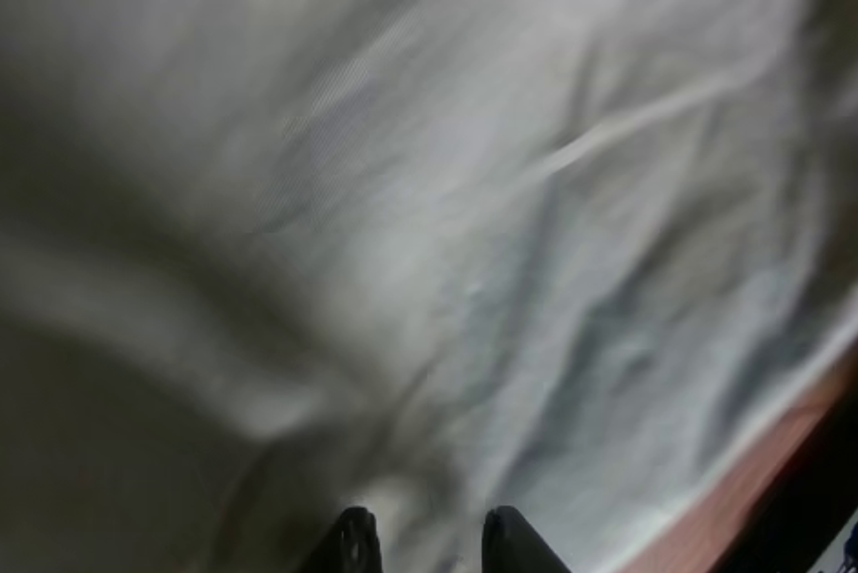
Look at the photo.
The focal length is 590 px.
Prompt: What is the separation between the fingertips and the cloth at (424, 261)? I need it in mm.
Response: About 52 mm straight-line.

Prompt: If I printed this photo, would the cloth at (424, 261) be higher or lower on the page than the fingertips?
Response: In the photo, the cloth at (424, 261) appears higher than the fingertips.

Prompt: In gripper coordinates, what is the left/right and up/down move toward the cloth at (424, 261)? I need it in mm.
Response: Go 1 mm left and 32 mm up.

